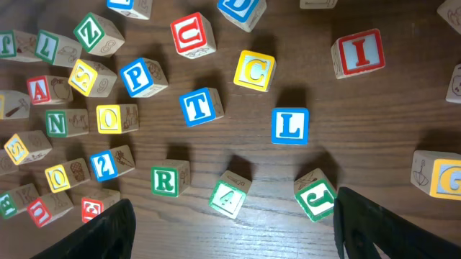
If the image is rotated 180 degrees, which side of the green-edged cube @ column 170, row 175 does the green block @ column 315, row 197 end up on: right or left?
left

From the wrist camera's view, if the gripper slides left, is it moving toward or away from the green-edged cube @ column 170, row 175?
toward

